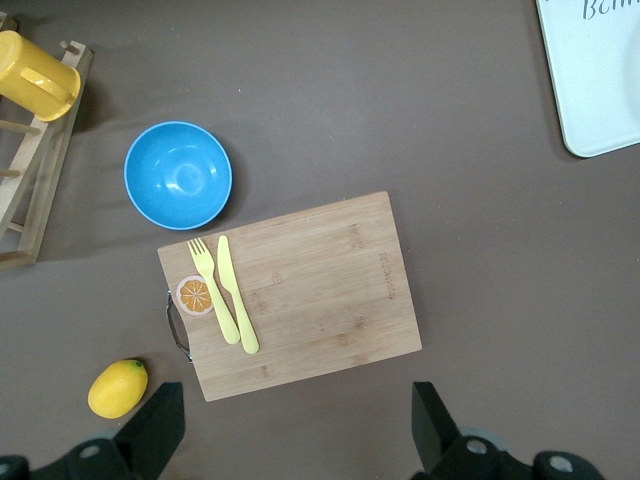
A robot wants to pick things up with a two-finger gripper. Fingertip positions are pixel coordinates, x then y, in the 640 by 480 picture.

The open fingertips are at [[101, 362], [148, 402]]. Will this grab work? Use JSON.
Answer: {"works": true}

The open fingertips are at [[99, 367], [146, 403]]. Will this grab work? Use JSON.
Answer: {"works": true}

